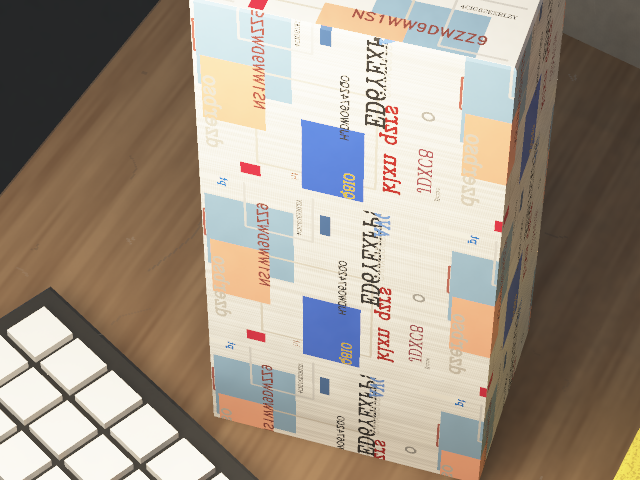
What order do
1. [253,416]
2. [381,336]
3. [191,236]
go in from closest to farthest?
[381,336] < [253,416] < [191,236]

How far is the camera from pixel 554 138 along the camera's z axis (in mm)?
829

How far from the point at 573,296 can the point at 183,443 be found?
0.516 feet

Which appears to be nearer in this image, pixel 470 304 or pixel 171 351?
pixel 470 304

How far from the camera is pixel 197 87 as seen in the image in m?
0.623

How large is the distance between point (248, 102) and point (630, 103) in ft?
0.862

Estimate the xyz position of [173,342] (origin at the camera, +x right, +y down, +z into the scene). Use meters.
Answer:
(-0.052, 0.036, 0.762)

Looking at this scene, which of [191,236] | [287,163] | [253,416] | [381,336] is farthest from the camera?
[191,236]

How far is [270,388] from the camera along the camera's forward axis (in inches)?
28.24

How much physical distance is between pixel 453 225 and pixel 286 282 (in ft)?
0.222

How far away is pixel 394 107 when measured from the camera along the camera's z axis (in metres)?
0.604

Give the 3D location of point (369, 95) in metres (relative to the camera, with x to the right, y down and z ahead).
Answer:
(0.014, -0.040, 0.603)

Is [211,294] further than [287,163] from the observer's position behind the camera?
Yes

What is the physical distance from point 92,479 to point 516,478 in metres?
0.141

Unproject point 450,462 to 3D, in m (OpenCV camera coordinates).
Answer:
(0.043, 0.074, 0.716)

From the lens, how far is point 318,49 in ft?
1.957

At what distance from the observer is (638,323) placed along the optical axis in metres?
0.767

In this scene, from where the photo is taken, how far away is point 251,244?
0.666m

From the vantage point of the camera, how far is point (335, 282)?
66.7 centimetres

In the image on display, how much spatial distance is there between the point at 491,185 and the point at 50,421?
0.188 metres

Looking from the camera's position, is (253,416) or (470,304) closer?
(470,304)

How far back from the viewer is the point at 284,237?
0.659 metres

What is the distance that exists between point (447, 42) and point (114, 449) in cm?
20.1
